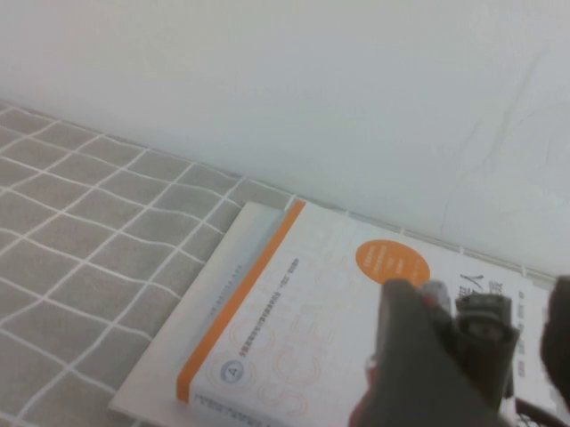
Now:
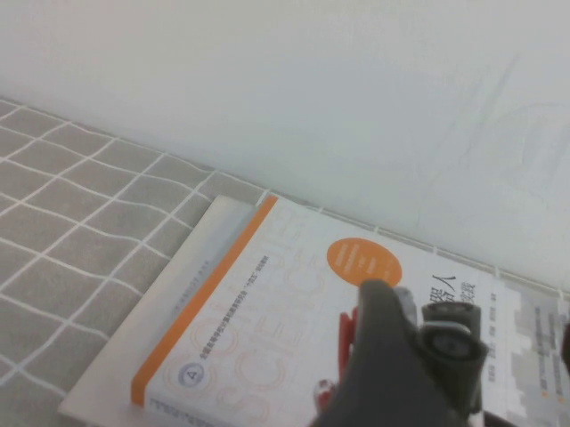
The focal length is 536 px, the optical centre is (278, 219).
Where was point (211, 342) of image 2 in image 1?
[249, 341]
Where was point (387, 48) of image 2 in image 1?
[410, 55]
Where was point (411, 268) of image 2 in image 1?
[439, 267]
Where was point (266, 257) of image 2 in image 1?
[297, 260]
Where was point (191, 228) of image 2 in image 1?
[223, 233]
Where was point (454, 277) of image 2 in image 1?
[482, 276]
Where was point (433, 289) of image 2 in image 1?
[461, 288]
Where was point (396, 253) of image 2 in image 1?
[423, 253]
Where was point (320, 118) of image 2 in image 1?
[344, 124]
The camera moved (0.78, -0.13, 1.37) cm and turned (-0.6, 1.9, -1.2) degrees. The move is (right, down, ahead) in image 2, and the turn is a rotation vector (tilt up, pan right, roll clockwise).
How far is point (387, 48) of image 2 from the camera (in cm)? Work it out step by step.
In image 1: (410, 55)
Lens distortion: small
Without the rotation = (410, 55) rotated by (0.6, -1.9, 1.2) degrees = (395, 53)
Parallax in x = 395 - 387 = 8 px, too small to triangulate
Depth by eye ≈ 38.3 cm
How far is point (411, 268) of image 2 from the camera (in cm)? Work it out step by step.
In image 1: (439, 267)
Lens distortion: small
Without the rotation = (439, 267) rotated by (0.6, -1.9, 1.2) degrees = (419, 264)
Parallax in x = 419 - 411 = 8 px, too small to triangulate
Depth by eye ≈ 37.1 cm
